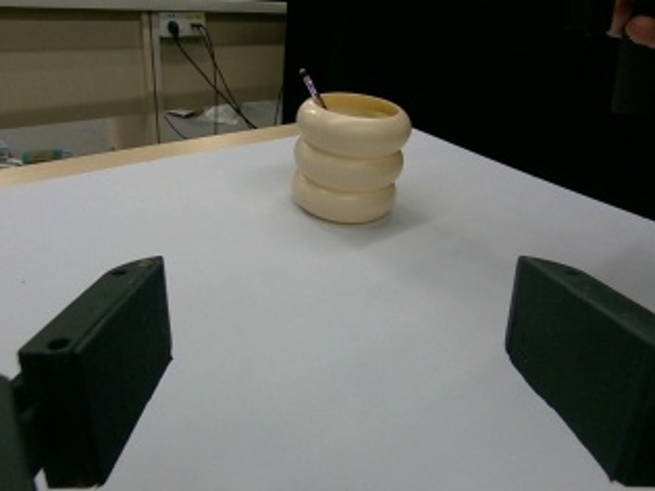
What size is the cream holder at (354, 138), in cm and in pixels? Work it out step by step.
Real span ≈ 9.7 cm
Opposite edges: (294, 154), (401, 161)
Span in the image = √((401 − 294)² + (161 − 154)²) = 107 px
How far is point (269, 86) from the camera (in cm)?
188.7
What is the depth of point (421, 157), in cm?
59.5
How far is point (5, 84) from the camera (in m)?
1.346
